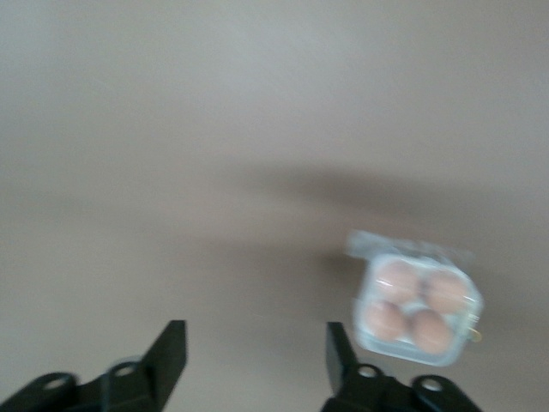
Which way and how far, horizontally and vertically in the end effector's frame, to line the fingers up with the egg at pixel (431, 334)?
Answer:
right by 16.6 cm; down by 7.8 cm
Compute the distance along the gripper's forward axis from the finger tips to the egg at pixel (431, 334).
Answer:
16.3 cm
